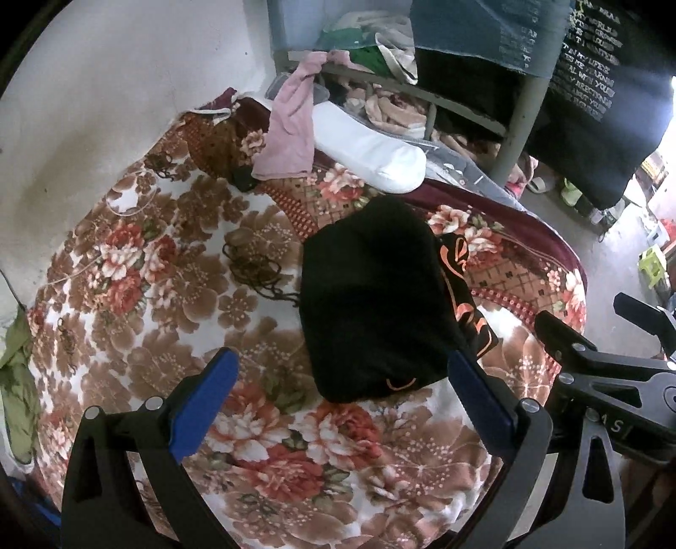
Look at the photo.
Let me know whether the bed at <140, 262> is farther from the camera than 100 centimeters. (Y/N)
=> N.
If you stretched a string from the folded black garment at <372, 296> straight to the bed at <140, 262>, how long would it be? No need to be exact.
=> 59 centimeters.
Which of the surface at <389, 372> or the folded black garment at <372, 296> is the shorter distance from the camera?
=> The surface at <389, 372>.
